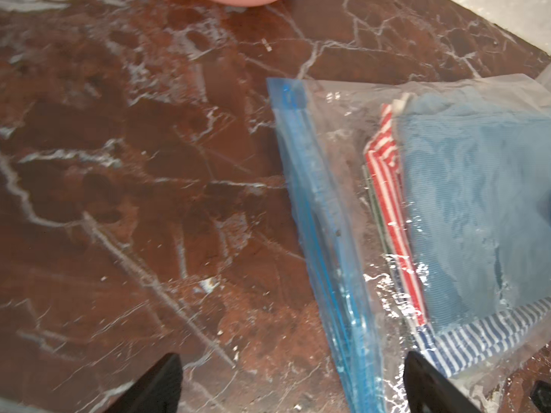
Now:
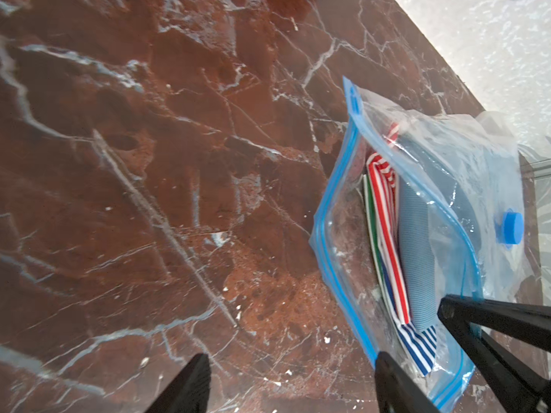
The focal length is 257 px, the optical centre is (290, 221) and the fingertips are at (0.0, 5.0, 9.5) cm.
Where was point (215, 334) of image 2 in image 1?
[214, 377]
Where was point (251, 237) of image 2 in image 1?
[242, 277]
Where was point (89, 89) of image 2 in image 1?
[76, 177]
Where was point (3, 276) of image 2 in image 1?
[29, 351]
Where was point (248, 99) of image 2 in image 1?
[224, 139]
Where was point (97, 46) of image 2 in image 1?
[78, 138]
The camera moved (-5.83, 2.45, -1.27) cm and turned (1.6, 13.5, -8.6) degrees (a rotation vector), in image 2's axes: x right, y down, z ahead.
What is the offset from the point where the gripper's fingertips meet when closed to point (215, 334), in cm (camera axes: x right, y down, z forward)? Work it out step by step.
In image 1: (214, 377)
Lens distortion: small
Corrected for the turn = (214, 377) rotated by (-1.6, -13.5, 8.6) degrees = (112, 387)
Parallax in x = 112 - 215 = -103 px
Pixels from centre = 112 - 290 = -178 px
Depth = (focal length * move right - pixels from centre * move ahead) / parallax = (257 * (-5.83) - (-178) * (-1.27)) / (-103) = (-1498.31 - 226.06) / (-103) = -1724.37 / (-103) = 16.7 cm
Right of the camera: about -4.9 cm
Down from the camera: about 7.0 cm
Offset = (right, down, depth) - fingertips = (-4.9, 7.0, 16.7) - (0.0, 5.0, 9.5) = (-4.9, 2.0, 7.2) cm
Between the fingers? no
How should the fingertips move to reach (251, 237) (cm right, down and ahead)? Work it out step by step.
In image 1: (242, 277)
Lens distortion: small
Corrected for the turn = (242, 277) rotated by (-1.6, -13.5, 8.6) degrees = (165, 276)
Parallax in x = 165 - 251 = -86 px
Pixels from centre = 165 - 290 = -125 px
Depth = (focal length * move right - pixels from centre * move ahead) / parallax = (257 * (-5.83) - (-125) * (-1.27)) / (-86) = (-1498.31 - 158.75) / (-86) = -1657.06 / (-86) = 19.3 cm
Right of the camera = (x - centre x) * depth / focal length = (251 - 290) * 19.3 / 257 = -2.9 cm
Down from the camera = (y - centre y) * depth / focal length = (237 - 221) * 19.3 / 257 = 1.2 cm
Offset = (right, down, depth) - fingertips = (-2.9, 1.2, 19.3) - (0.0, 5.0, 9.5) = (-2.9, -3.8, 9.8) cm
Between the fingers? no
